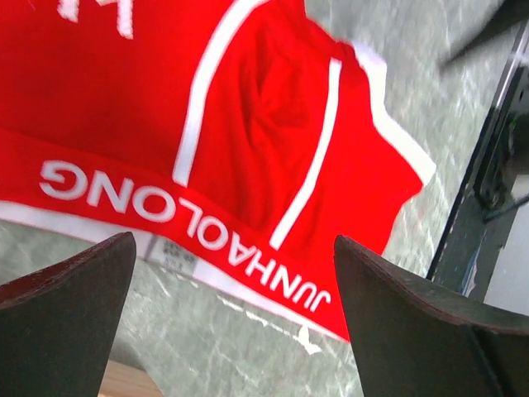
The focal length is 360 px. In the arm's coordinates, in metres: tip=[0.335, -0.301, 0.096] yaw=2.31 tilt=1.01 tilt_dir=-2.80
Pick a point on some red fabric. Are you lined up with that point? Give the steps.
Red fabric: at (38, 88)
Going straight down, the gripper lands at: (173, 230)
Gap right in the picture ≈ -0.071 m
Gap up in the picture ≈ 0.071 m
Picture right, in the arm's axes = (cos(yaw), sin(yaw)) = (cos(2.31), sin(2.31)) = (-0.674, 0.739)
Picture up, in the arm's axes = (-sin(yaw), cos(yaw)) = (-0.739, -0.674)
Move = gap right × picture right + gap up × picture up = -0.071 × (-0.674, 0.739) + 0.071 × (-0.739, -0.674) = (-0.005, -0.100) m
Goal = tip + move = (0.335, -0.301) + (-0.005, -0.100) = (0.330, -0.401) m
Length of the move = √((-0.005)² + (-0.100)²) = 0.100 m
Lined up (within 0.02 m)? 0.100 ≥ 0.02, so no
